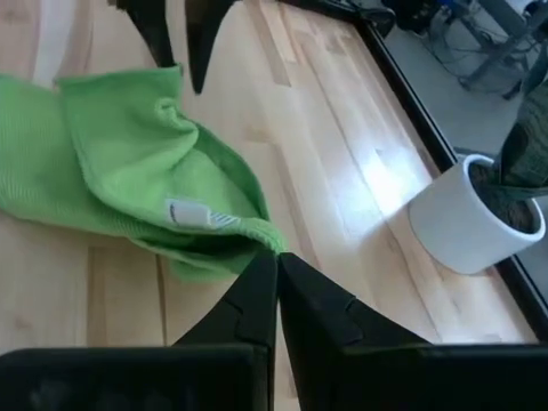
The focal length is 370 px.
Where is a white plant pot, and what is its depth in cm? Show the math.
Location: (469, 240)
Opposite edges: (442, 175), (505, 257)
Size in pixels = √((505 − 442)² + (257 − 175)²) = 103 px
True size ≈ 9.4 cm
Distance from the camera = focal length × true size / size in pixels = 370 × 9.4 / 103 = 33.8 cm
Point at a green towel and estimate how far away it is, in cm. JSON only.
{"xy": [106, 166], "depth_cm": 23.9}
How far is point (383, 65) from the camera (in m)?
0.565
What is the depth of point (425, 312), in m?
0.322
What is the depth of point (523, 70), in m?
3.230
